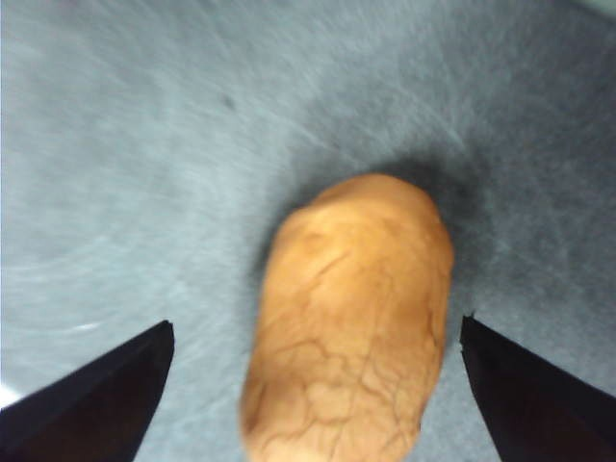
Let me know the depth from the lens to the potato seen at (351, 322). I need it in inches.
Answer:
about 4 inches
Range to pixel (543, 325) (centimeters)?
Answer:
about 14 centimeters
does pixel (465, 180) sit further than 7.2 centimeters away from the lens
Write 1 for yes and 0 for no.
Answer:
1
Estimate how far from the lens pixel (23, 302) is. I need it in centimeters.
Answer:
about 17 centimeters
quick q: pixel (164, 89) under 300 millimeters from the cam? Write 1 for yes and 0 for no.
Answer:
1
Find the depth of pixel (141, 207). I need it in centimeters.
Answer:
about 16 centimeters
